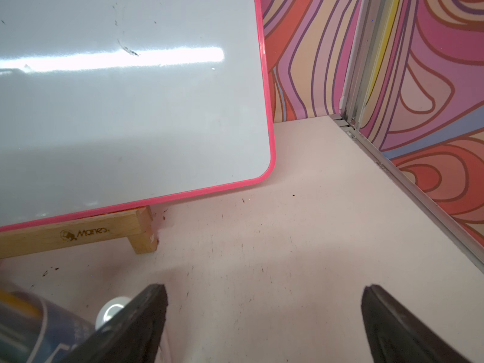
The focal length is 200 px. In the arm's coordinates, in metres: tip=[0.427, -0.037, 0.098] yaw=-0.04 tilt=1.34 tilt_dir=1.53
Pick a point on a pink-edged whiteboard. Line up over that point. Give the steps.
Pink-edged whiteboard: at (113, 109)
Spot straight below the gripper: (271, 351)
Offset right in the image ≈ -0.140 m
Offset up in the image ≈ 0.136 m
Image right, in the arm's axes = (cos(yaw), sin(yaw)) = (cos(-0.04), sin(-0.04)) = (0.999, -0.040)
Image up, in the arm's axes = (-sin(yaw), cos(yaw)) = (0.040, 0.999)
Move = offset right × image right + offset up × image up = -0.140 × (0.999, -0.040) + 0.136 × (0.040, 0.999) = (-0.134, 0.141) m
New position = tip + move = (0.427, -0.037) + (-0.134, 0.141) = (0.293, 0.104) m
Length of the move = √((-0.134)² + 0.141²) = 0.195 m
Lined up to begin with (within 0.02 m)? 0.195 ≥ 0.02, so no
